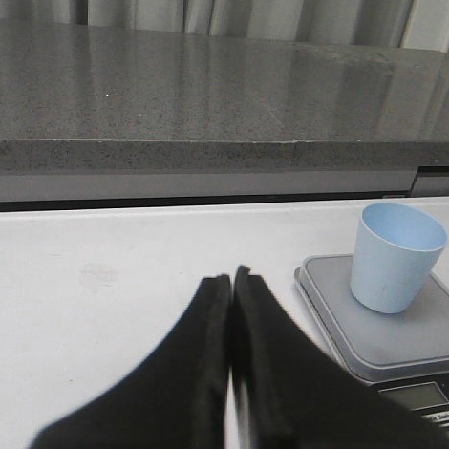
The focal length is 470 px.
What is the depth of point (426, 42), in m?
1.298
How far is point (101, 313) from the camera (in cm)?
44.6
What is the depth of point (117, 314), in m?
0.447
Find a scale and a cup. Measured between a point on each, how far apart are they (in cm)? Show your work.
Scale: at (424, 355), depth ~ 40.0 cm
Cup: at (379, 274), depth ~ 41.1 cm
Difference across the image ~ 7.5 cm
Depth difference = 41.1 - 40.0 = 1.1 cm
Total distance = sqrt(difference across the image**2 + depth difference**2) = sqrt(7.5**2 + 1.1**2) = 7.6 cm
